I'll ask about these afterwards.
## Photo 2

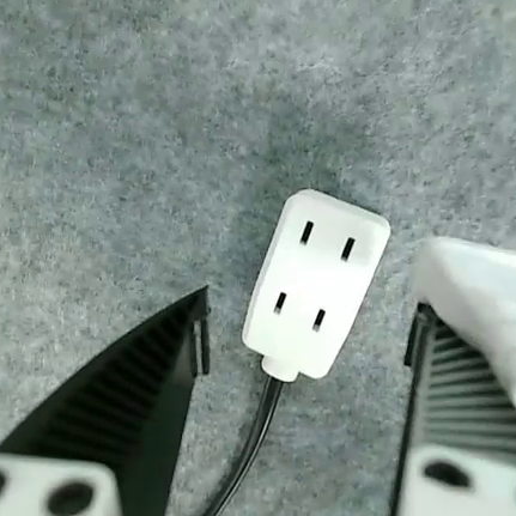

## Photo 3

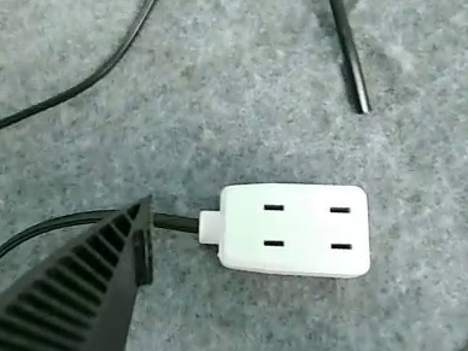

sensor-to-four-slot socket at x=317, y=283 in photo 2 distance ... 165 mm.
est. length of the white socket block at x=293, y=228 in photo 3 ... 57 mm.
